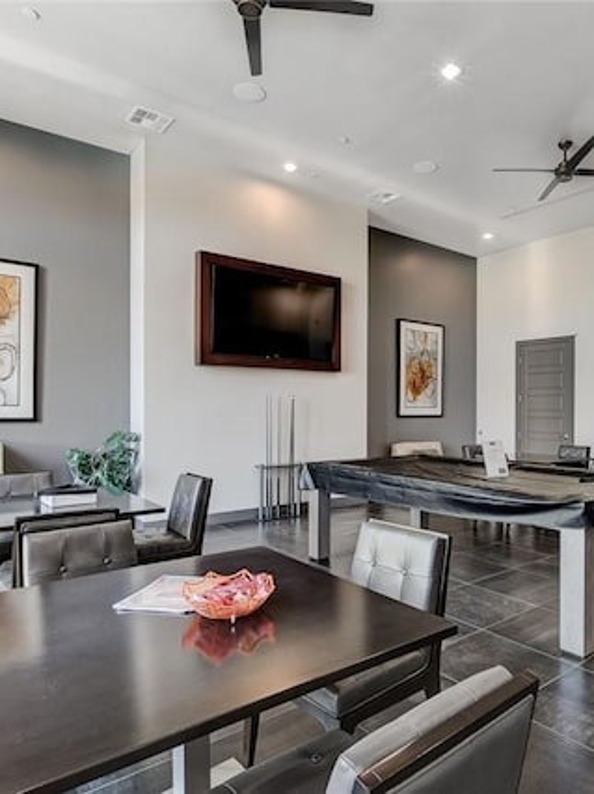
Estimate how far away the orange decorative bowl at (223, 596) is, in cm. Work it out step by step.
Endpoints: (183, 597), (276, 587)
Actual span: about 28.5 cm
Span in the image = sqrt((276 - 183)^2 + (597 - 587)^2) = 94 px
Focal length: about 530 px
Depth = focal length * actual span / span in the image = 530 * 28.5 / 94 = 160.7 cm
